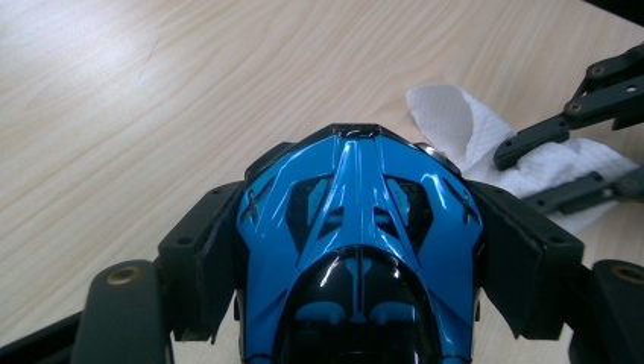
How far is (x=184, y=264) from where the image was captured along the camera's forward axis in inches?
2.54

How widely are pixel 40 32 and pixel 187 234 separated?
0.248 meters

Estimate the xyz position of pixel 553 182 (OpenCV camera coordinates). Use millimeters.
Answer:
(117, 0, 165)

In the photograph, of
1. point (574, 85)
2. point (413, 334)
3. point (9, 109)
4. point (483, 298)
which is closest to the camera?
point (413, 334)

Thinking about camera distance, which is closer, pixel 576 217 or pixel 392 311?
pixel 392 311

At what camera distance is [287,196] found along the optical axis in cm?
7.8

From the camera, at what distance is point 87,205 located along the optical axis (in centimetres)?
16.8

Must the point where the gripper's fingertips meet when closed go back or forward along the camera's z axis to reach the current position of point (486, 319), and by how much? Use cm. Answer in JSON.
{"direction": "forward", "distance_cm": 4.8}

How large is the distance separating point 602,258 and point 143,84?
0.292 metres

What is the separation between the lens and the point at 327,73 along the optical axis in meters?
0.230

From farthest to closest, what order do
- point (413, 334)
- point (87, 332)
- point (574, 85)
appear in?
point (574, 85), point (413, 334), point (87, 332)

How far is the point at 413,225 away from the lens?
76 millimetres

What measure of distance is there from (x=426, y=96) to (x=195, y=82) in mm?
150

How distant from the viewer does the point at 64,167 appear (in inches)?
6.94

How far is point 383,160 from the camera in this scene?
7.9 cm

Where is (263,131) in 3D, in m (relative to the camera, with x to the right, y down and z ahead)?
(-0.036, -0.031, 0.201)

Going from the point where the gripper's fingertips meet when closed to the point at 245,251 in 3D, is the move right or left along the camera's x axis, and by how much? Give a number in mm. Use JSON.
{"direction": "left", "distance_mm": 28}

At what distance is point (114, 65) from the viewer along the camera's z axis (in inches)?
8.39

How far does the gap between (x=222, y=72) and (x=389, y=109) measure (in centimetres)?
11.5

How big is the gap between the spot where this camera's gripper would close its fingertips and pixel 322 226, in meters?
0.040

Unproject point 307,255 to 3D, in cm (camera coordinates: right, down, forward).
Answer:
(-0.3, 1.7, 7.4)

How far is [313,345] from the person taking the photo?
0.240 ft

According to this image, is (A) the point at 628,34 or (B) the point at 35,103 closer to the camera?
(B) the point at 35,103

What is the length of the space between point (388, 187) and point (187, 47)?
209 mm

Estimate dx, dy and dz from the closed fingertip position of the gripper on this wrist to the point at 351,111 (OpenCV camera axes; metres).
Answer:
(0.010, -0.054, 0.103)

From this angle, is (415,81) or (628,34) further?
(628,34)

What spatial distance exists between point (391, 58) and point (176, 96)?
15.2cm
